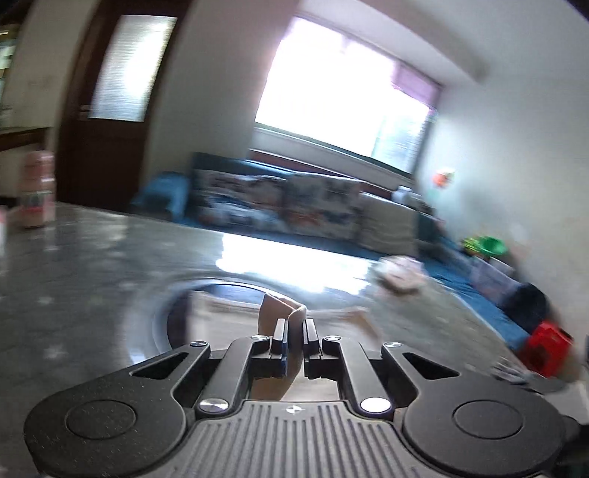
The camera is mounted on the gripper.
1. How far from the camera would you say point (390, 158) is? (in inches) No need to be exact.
124 in
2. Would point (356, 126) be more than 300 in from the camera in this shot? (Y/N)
N
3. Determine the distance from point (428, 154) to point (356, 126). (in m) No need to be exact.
0.97 m
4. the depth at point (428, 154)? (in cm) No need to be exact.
300 cm
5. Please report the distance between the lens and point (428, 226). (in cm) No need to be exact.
252 cm
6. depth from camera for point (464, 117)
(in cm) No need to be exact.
247 cm
